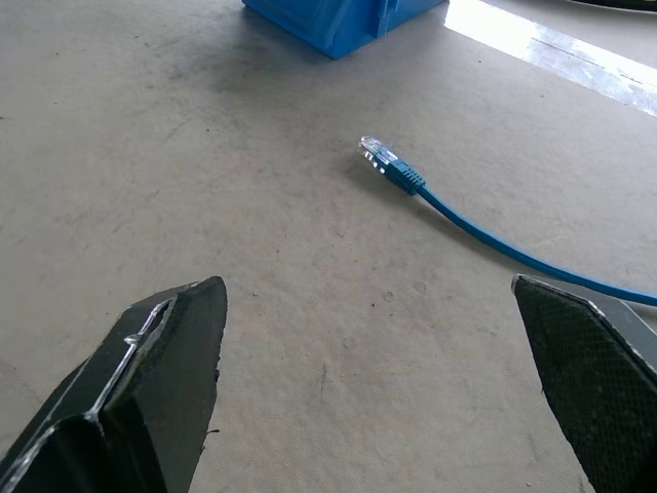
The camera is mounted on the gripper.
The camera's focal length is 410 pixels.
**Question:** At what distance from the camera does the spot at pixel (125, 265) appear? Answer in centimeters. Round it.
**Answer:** 17 cm

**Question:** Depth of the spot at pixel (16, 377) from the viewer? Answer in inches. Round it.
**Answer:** 5 in

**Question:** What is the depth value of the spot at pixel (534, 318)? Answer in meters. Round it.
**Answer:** 0.09 m

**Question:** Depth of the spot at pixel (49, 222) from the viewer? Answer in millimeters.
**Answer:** 177 mm

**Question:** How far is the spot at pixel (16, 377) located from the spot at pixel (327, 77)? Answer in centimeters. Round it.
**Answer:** 22 cm

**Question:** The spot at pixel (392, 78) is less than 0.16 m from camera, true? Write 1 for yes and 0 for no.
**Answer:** 0

